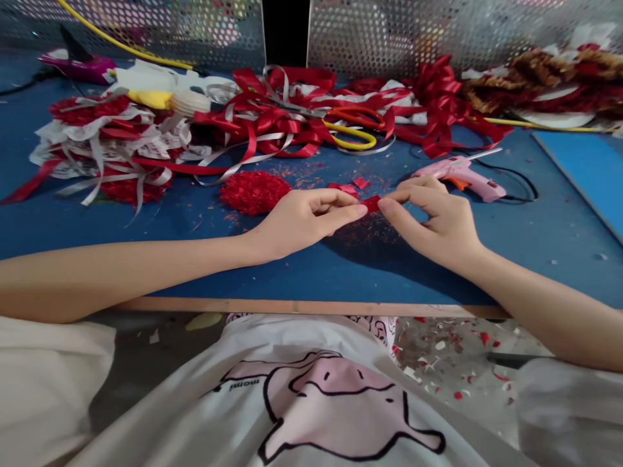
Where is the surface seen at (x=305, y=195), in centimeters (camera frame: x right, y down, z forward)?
(-0.6, -4.9, 19.7)

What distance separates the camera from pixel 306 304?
0.223m

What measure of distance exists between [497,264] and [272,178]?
28.5cm

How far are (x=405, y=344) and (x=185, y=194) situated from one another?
1220 millimetres

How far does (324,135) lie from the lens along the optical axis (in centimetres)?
32.0

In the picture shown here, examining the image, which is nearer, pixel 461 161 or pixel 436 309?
pixel 436 309

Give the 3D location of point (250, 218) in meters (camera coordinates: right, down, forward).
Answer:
(-0.077, -0.026, 0.263)

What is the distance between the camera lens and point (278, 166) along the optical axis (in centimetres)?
30.8

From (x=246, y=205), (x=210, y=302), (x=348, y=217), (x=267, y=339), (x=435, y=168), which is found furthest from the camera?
(x=267, y=339)

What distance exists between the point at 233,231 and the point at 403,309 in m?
0.231

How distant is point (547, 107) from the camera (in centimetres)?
38.3

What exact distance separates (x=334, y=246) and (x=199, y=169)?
0.752 ft

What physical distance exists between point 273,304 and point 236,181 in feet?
0.661

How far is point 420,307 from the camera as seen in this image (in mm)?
229

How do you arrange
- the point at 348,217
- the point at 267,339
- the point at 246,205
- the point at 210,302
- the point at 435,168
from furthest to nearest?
1. the point at 267,339
2. the point at 435,168
3. the point at 246,205
4. the point at 210,302
5. the point at 348,217

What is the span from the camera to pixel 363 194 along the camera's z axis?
291 millimetres

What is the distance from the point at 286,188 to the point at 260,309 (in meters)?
0.198

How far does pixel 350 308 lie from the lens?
224 mm

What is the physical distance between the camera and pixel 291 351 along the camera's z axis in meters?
0.299

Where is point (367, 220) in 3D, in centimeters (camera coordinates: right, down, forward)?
(7.6, -2.4, 27.4)

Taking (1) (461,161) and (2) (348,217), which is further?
(1) (461,161)

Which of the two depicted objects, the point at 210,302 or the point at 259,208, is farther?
the point at 259,208

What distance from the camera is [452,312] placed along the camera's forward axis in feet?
0.756
